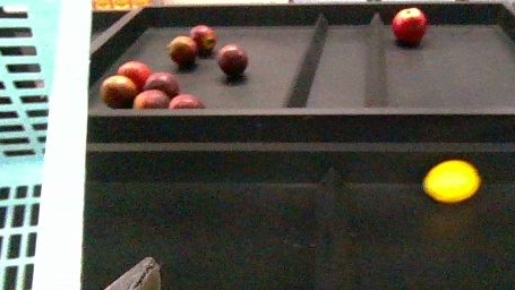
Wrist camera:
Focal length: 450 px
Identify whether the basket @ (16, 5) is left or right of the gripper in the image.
left

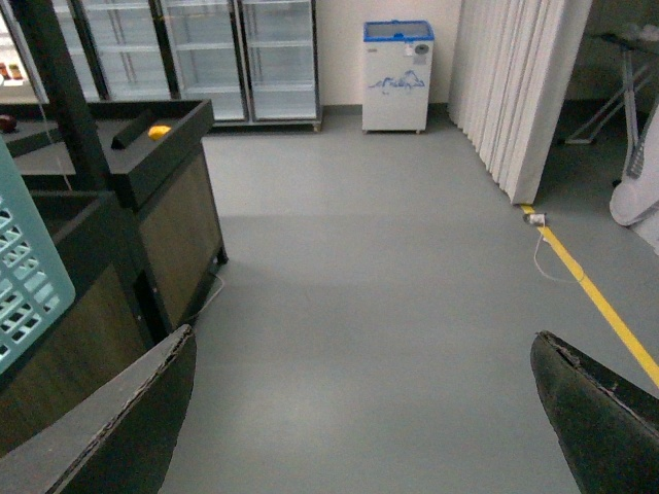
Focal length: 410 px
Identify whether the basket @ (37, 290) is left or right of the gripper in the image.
left

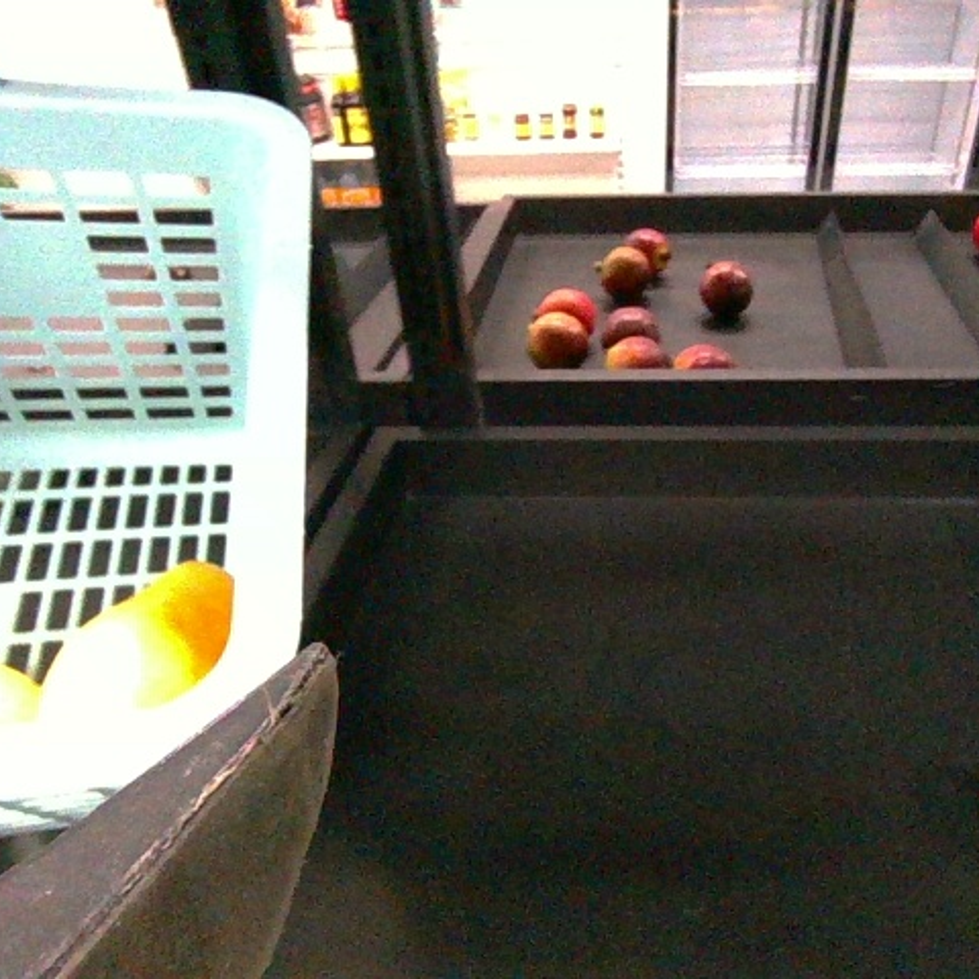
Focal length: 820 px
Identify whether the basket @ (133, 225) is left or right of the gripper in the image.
left

